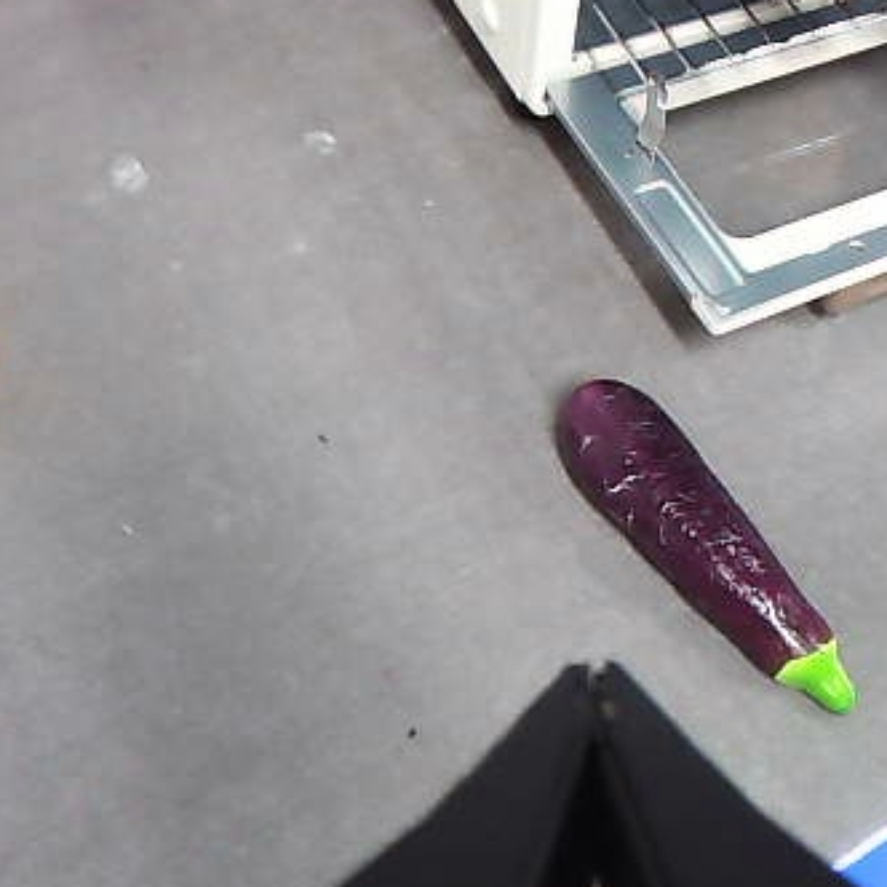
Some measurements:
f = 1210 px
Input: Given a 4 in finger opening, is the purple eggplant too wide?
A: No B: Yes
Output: A
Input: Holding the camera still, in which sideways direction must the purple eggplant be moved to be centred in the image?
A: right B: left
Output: B
